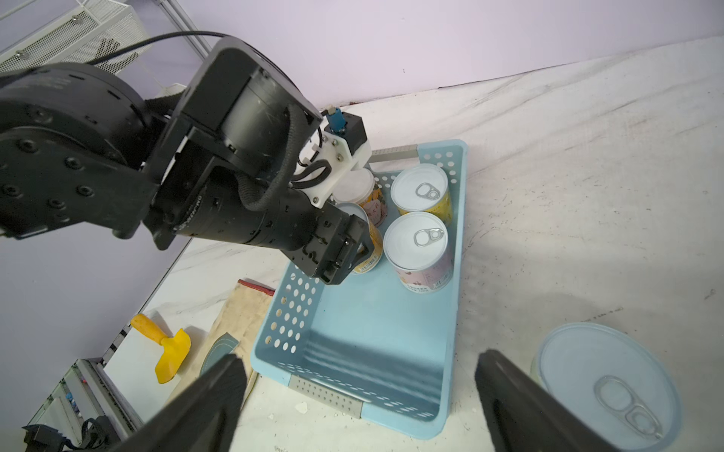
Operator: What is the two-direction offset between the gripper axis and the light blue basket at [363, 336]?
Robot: 5 millimeters right, then 181 millimeters down
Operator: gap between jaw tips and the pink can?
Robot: 202 millimeters
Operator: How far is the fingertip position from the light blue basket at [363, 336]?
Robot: 245 millimeters
